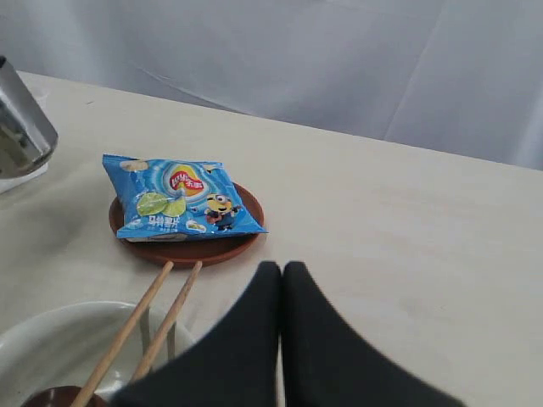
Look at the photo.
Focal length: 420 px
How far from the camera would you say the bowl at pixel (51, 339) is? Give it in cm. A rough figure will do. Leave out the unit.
27
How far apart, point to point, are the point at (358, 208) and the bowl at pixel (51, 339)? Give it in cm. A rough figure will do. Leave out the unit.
36
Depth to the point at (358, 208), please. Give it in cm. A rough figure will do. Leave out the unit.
52
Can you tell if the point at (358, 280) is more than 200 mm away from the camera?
Yes
